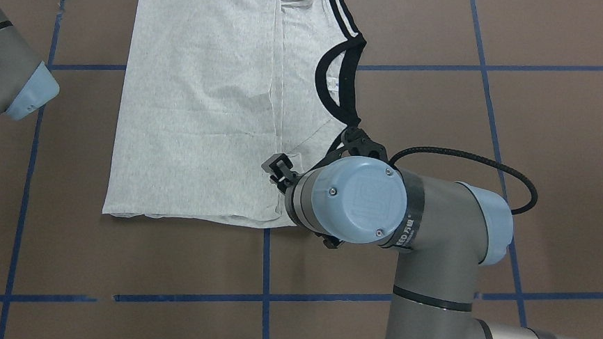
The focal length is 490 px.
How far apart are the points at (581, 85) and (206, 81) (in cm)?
68.8
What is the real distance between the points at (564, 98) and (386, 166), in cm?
63.0
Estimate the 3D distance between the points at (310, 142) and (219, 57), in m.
0.232
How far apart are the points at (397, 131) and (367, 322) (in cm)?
32.0
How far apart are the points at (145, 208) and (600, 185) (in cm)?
76.1
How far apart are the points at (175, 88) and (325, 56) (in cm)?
28.0
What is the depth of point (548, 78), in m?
0.896
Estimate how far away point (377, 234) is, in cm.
41.8
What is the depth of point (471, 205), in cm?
45.9
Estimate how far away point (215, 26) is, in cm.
92.5
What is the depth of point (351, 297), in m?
0.760
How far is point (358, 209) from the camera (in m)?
0.418
